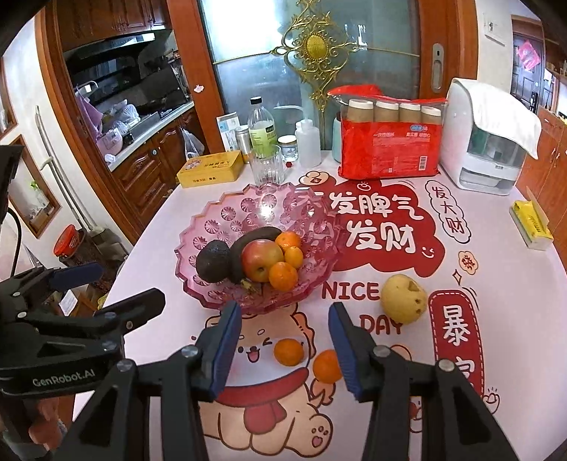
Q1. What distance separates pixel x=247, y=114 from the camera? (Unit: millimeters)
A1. about 655 millimeters

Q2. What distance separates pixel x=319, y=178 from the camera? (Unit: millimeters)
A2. about 566 millimeters

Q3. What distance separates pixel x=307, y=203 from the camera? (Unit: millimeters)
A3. about 417 millimeters

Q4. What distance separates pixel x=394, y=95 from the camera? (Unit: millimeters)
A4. about 530 millimeters

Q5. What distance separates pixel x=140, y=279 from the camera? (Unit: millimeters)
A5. about 413 millimeters

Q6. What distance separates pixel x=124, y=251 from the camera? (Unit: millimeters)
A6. about 1281 millimeters

